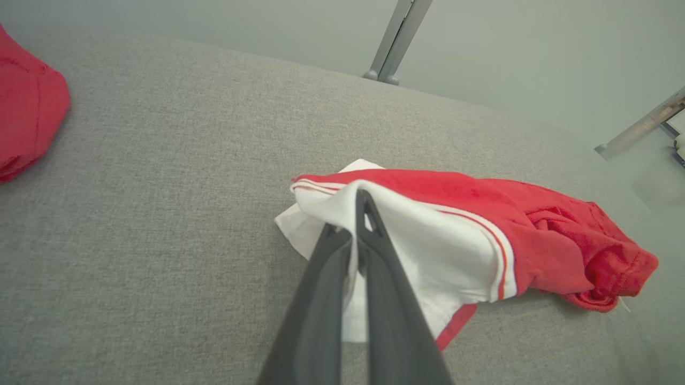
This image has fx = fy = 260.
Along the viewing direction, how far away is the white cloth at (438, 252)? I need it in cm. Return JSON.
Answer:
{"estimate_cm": 13.2}
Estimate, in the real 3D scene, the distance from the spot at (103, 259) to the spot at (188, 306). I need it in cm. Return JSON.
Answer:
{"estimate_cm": 6.0}
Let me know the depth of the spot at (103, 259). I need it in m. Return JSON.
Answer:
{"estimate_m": 0.153}
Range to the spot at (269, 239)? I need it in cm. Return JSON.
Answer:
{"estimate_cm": 19.1}
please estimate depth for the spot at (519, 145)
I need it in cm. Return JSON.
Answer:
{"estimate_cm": 41.2}
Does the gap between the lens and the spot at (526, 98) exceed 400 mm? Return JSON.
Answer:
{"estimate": true}
